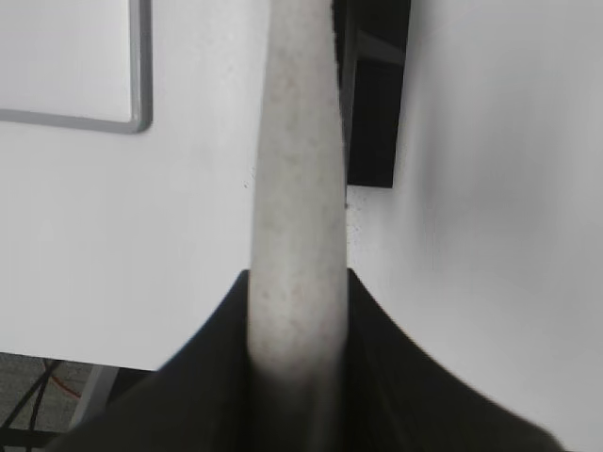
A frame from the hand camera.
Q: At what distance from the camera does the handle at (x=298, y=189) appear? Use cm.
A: approximately 8.5 cm
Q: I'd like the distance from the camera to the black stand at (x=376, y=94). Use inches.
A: approximately 11.1 in
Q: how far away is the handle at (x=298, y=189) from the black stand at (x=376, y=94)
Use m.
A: approximately 0.213 m
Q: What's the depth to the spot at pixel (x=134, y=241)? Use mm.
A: approximately 337 mm
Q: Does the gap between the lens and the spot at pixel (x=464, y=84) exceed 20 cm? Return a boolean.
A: true
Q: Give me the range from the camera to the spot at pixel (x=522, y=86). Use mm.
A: approximately 279 mm
